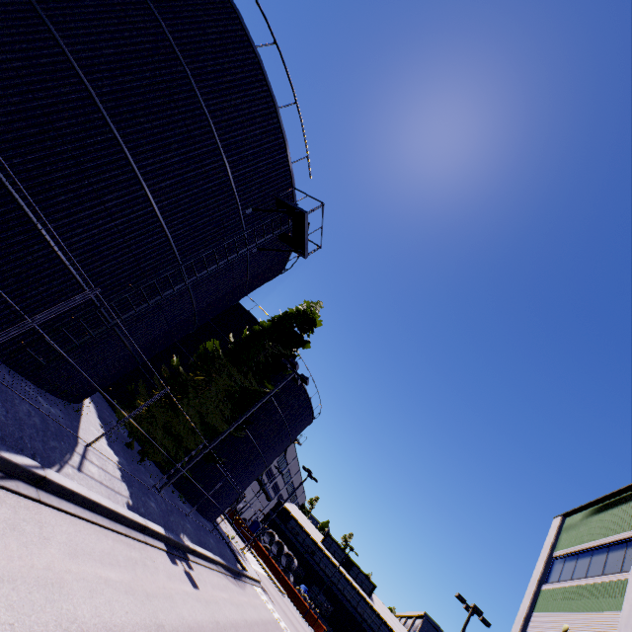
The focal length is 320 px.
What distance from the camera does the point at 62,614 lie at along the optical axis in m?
4.77

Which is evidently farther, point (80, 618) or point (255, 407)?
point (255, 407)

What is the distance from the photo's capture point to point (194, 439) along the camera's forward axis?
64.0 ft

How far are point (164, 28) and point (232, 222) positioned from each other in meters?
6.23

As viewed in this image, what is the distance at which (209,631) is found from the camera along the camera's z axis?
9547 millimetres

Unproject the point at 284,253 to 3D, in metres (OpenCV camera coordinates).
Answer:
(-1.71, -3.44, 17.33)

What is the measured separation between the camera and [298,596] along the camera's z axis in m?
42.4

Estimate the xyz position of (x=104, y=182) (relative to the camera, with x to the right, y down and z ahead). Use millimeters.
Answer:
(-6363, -4019, 9492)

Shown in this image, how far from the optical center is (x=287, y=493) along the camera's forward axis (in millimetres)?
70250

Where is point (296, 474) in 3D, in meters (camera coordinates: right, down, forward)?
(-4.11, 33.86, 67.50)

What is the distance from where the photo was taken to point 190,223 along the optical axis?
11711mm

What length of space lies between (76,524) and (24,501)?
1.60m

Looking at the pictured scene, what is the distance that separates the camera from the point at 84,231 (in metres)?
9.50

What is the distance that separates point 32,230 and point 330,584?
61.5 meters

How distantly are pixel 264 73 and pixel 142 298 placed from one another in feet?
31.9

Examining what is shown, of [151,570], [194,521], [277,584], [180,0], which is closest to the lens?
[151,570]

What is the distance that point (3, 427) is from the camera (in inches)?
281

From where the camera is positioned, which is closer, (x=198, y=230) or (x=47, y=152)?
(x=47, y=152)

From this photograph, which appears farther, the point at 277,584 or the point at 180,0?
the point at 277,584

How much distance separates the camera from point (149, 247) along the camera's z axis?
11008mm

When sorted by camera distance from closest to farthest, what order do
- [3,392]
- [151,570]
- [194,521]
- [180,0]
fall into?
[3,392] < [151,570] < [180,0] < [194,521]

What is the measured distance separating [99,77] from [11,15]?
6.69 ft

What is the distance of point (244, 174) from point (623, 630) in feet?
66.2
